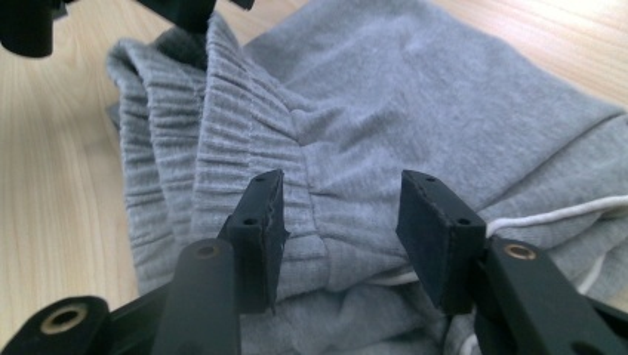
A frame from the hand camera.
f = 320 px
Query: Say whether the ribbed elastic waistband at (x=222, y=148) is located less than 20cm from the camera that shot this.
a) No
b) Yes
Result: b
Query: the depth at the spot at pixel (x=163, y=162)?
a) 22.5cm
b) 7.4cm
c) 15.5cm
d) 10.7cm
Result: c
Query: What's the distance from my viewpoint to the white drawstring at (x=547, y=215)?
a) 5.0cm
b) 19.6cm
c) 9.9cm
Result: c
